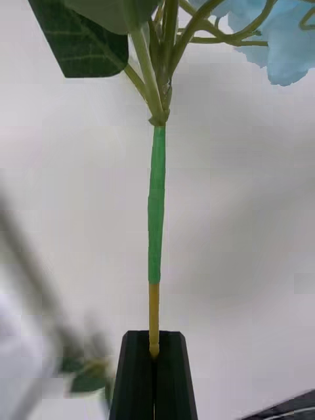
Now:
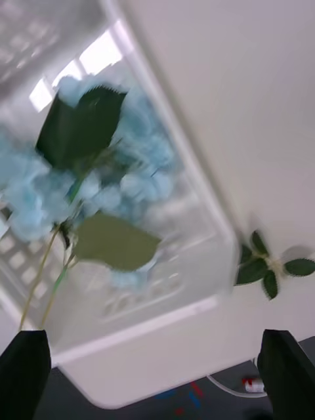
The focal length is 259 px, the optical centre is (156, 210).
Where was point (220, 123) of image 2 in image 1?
[50, 202]
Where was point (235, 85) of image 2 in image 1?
[70, 160]
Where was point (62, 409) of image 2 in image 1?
out of view
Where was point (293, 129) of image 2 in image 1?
[140, 222]
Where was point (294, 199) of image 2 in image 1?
[141, 302]
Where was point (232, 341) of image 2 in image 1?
out of view
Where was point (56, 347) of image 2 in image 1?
out of view
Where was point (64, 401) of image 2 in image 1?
out of view
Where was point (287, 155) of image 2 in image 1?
[134, 252]
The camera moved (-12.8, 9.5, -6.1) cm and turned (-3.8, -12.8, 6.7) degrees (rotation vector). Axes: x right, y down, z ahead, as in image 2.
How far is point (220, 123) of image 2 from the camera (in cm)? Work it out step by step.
In image 1: (50, 202)
Lens distortion: small
With the camera's turn undone = (50, 202) rotated by (3.8, 12.8, -6.7) degrees = (111, 194)
Shift in x = 111 - 220 = -109 px
Pixels from centre = 111 - 156 = -45 px
Depth = (focal length * move right - pixels from centre * move ahead) / shift = (259 * (-12.8) - (-45) * (-6.1)) / (-109) = (-3315.2 - 274.5) / (-109) = -3589.7 / (-109) = 32.9 cm
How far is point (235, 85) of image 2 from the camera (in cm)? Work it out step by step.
In image 1: (70, 160)
Lens distortion: small
With the camera's turn undone = (70, 160) rotated by (3.8, 12.8, -6.7) degrees = (124, 152)
Shift in x = 124 - 235 = -111 px
Pixels from centre = 124 - 156 = -32 px
Depth = (focal length * move right - pixels from centre * move ahead) / shift = (259 * (-12.8) - (-32) * (-6.1)) / (-111) = (-3315.2 - 195.2) / (-111) = -3510.4 / (-111) = 31.6 cm
